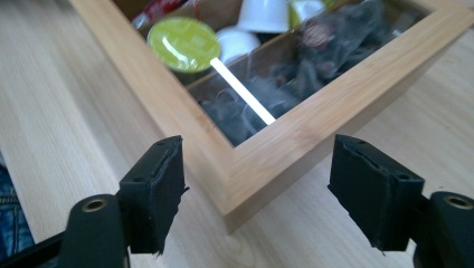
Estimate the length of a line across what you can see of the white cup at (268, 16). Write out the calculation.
Physical span ≈ 4.1 cm
Endpoints: (239, 16), (287, 16)
Apparent span = 287 − 239 = 48 px
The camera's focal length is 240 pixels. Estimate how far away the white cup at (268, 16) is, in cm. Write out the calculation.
Depth = focal length × physical span ÷ apparent span = 240 × 4.1 ÷ 48 = 20.5 cm
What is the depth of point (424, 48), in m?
0.168
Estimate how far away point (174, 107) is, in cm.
14.0
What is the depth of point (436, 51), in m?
0.168
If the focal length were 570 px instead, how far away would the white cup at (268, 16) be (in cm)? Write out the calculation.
Depth = focal length × physical span ÷ apparent span = 570 × 4.1 ÷ 48 = 48.7 cm
